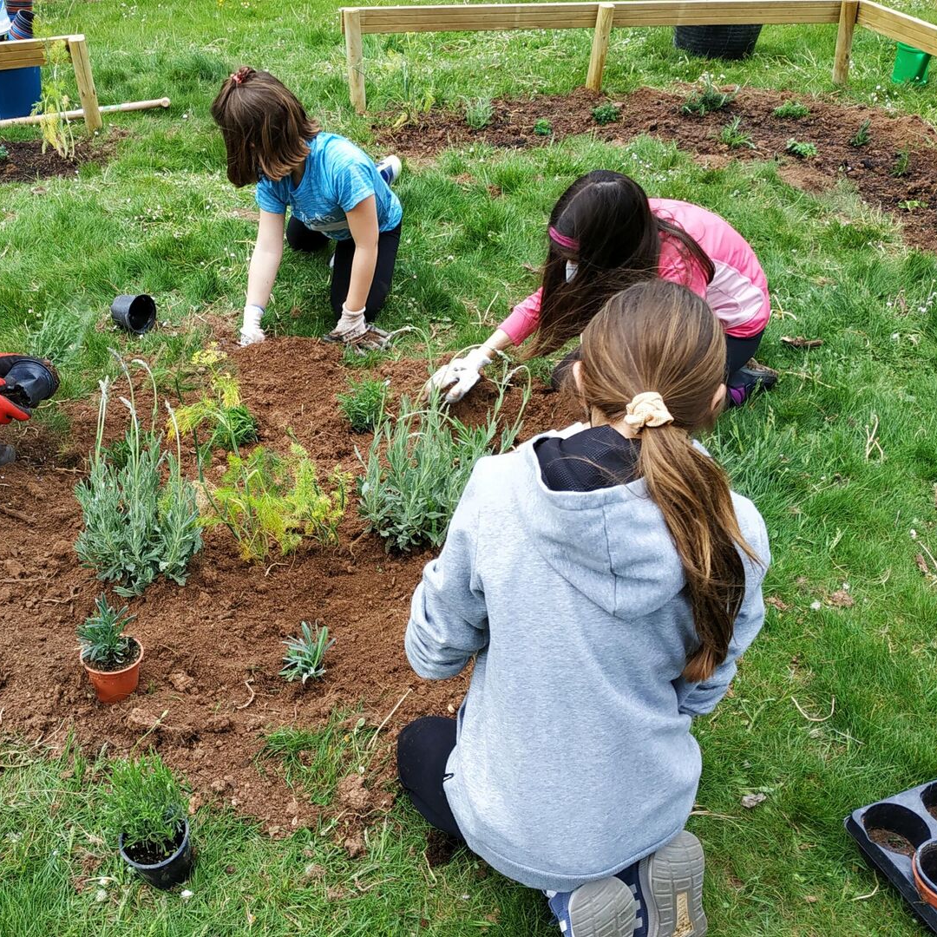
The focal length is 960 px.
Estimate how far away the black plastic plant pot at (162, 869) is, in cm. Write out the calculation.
Edge pixels: (120, 856), (190, 841)
Actual size ≈ 16.7 cm
Apparent size = sqrt((190 - 120)^2 + (856 - 841)^2) = 72 px
Distance from the camera = focal length * actual size / apparent size = 960 * 16.7 / 72 = 222.7 cm
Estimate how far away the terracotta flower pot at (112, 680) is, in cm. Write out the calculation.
Edge pixels: (87, 676), (144, 650)
Actual size ≈ 17.4 cm
Apparent size = sqrt((144 - 87)^2 + (676 - 650)^2) = 63 px
Distance from the camera = focal length * actual size / apparent size = 960 * 17.4 / 63 = 265.1 cm
